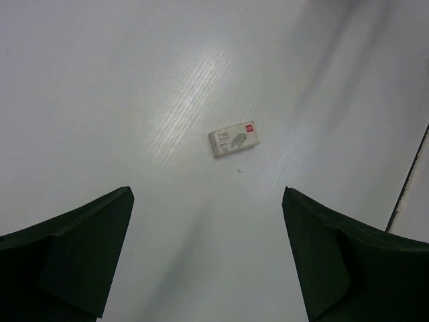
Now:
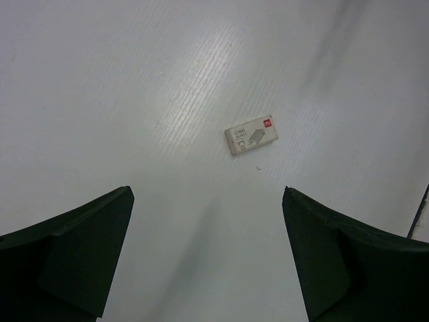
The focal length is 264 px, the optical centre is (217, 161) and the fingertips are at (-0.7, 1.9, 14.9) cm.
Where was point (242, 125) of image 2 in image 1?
[225, 129]
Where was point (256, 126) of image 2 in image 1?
[238, 130]
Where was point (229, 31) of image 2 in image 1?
[217, 42]
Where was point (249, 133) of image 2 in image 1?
[231, 136]
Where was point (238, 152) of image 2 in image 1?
[220, 154]
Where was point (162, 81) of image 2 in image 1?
[151, 84]
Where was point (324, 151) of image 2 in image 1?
[303, 158]
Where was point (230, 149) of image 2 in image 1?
[213, 152]
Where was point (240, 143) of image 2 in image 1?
[223, 146]
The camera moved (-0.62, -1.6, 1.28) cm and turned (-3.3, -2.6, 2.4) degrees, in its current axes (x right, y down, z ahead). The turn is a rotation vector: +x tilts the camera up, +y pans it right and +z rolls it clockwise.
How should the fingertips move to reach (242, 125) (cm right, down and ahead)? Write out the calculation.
Match in image 1: (225, 129)
Lens distortion: small
Corrected for the turn = (225, 129) rotated by (3.3, 2.6, -2.4) degrees = (235, 113)
Disparity in y = 113 - 125 = -12 px
Pixels from centre = 113 - 161 = -48 px
Depth = (focal length * move down - pixels from centre * move ahead) / disparity = (264 * (-1.6) - (-48) * 1.28) / (-12) = (-422.4 - (-61.44)) / (-12) = -360.96 / (-12) = 30.1 cm
Right of the camera = (x - centre x) * depth / focal length = (242 - 217) * 30.1 / 264 = 2.9 cm
Down from the camera = (y - centre y) * depth / focal length = (125 - 161) * 30.1 / 264 = -4.1 cm
From the fingertips = (right, down, depth) - fingertips = (2.9, -4.1, 30.1) - (-0.7, 1.9, 14.9) = (3.6, -6.0, 15.2) cm
If I closed now, would that point be between the fingertips? no
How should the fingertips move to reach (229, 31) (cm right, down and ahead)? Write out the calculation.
Match in image 1: (217, 42)
Lens distortion: small
Corrected for the turn = (217, 42) rotated by (3.3, 2.6, -2.4) degrees = (224, 23)
Disparity in y = 23 - 31 = -8 px, too small to triangulate
Estimated depth: about 30.5 cm
Right of the camera = (x - centre x) * depth / focal length = (229 - 217) * 30.5 / 264 = 1.4 cm
Down from the camera = (y - centre y) * depth / focal length = (31 - 161) * 30.5 / 264 = -15.0 cm
From the fingertips = (right, down, depth) - fingertips = (1.4, -15.0, 30.5) - (-0.7, 1.9, 14.9) = (2.1, -16.9, 15.6) cm
If I closed now, would that point be between the fingertips? no
